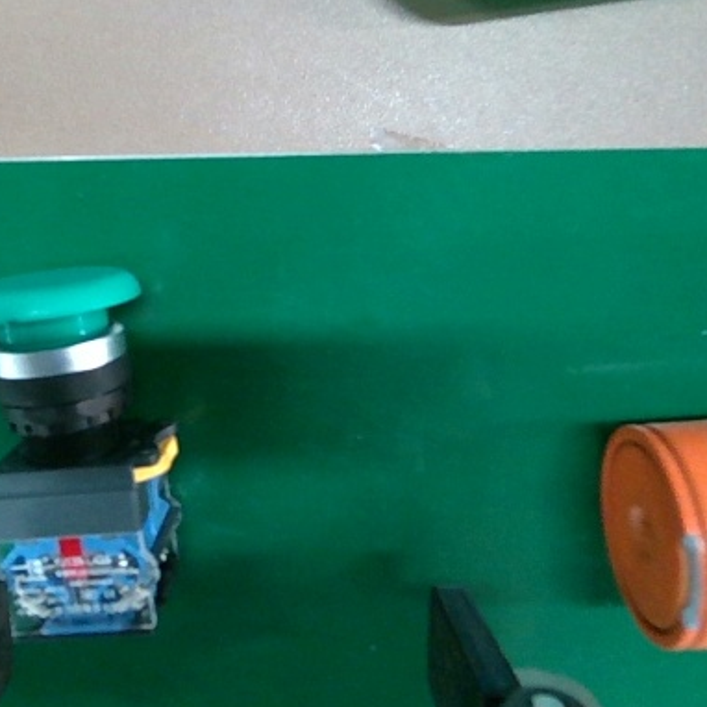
Relative to the hand, does the conveyor belt at column 454, row 471 fall on the left or right?

Right

need the TCP aimed at the conveyor belt at column 454, row 471, camera frame up or down?

Up

What's the depth of the conveyor belt at column 454, row 471 in this frame?

6.5 inches

